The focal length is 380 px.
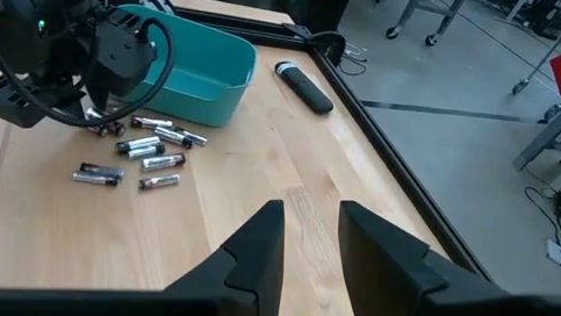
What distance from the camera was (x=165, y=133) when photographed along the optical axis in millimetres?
462

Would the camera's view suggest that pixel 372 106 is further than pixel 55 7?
Yes

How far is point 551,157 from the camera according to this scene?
111.61 inches

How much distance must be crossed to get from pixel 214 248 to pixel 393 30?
12.145ft

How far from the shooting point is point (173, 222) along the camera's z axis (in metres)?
0.38

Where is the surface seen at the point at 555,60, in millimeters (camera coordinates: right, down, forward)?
(2494, -880, 3370)

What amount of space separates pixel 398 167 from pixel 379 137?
6.6 cm

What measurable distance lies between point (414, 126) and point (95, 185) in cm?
237.8

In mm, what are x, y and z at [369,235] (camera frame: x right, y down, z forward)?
(19, 17, 81)

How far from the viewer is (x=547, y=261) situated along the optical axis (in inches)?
75.34

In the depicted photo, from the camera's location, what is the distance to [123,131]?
44.7cm

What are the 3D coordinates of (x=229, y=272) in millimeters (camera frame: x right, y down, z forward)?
(-9, 19, 64)

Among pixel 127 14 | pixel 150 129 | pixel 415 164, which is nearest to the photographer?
pixel 127 14

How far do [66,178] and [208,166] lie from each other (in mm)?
152

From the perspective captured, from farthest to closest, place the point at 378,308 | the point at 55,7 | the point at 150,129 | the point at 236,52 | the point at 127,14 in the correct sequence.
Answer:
the point at 236,52 > the point at 150,129 > the point at 127,14 > the point at 55,7 > the point at 378,308

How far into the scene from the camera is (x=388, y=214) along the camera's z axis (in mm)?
502

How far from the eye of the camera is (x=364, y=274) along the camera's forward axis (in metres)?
0.08

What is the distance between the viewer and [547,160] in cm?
277.1

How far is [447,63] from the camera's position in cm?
361.9

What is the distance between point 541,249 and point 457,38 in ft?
10.19

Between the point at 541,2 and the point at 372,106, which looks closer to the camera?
the point at 372,106

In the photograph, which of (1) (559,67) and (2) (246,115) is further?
(1) (559,67)

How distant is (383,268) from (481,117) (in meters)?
3.29
